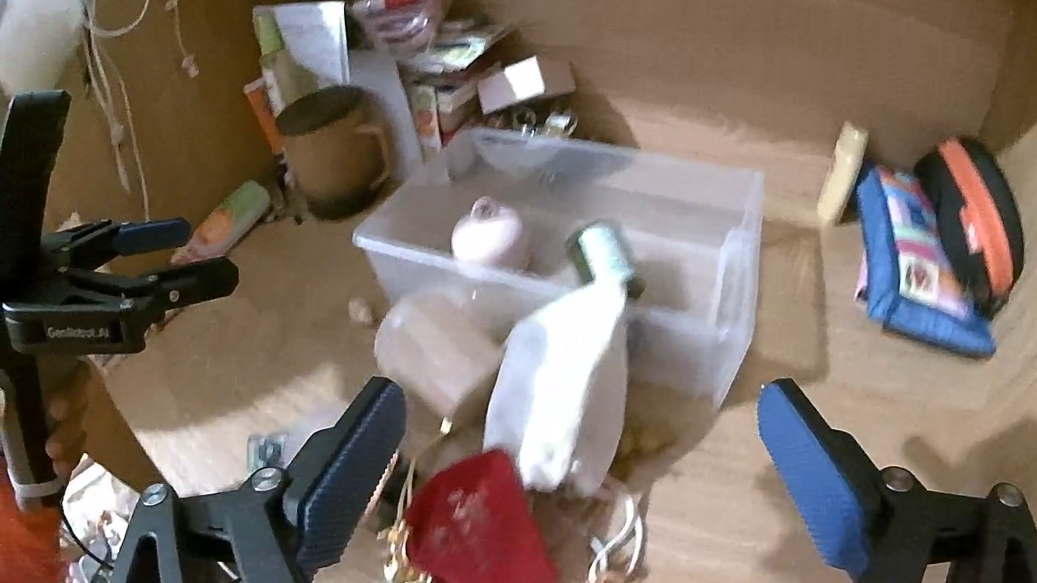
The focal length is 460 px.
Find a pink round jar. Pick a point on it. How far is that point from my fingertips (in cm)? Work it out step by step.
Where the fingertips would meet: at (583, 386), depth ≈ 12.9 cm
Pink round jar: at (490, 231), depth ≈ 32.1 cm
Forward = object depth - fingertip depth = 32.1 - 12.9 = 19.2 cm
Right of the fingertips ≈ -6.5 cm
Down from the fingertips ≈ -5.8 cm
Straight-line distance = sqrt(forward^2 + right^2 + down^2) = sqrt(19.2^2 + (-6.5)^2 + (-5.8)^2) = 21.1 cm
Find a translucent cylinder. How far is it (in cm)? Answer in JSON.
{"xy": [433, 347], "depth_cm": 23.0}
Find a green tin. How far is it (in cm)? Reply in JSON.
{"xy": [603, 251], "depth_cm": 29.2}
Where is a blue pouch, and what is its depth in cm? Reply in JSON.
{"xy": [917, 259], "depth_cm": 26.1}
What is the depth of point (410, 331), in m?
0.23
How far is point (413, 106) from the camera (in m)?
0.39
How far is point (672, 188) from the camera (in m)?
0.35
